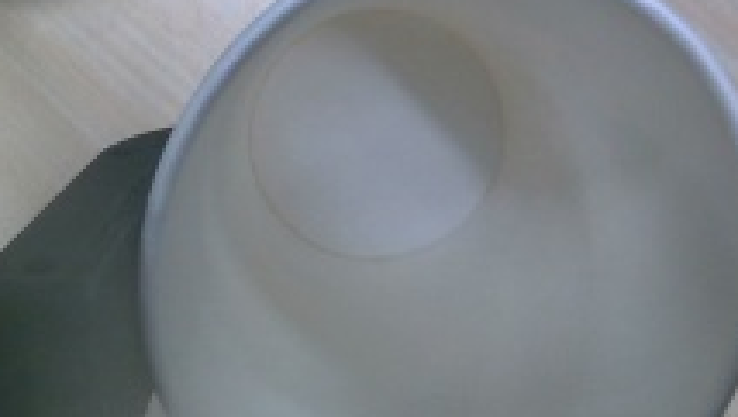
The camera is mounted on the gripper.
Of point (432, 273) and point (708, 180), the camera is closer to point (708, 180).
From the lens, point (453, 287) is about 131 millimetres away.
The camera sees point (374, 287) at a depth of 136 millimetres.
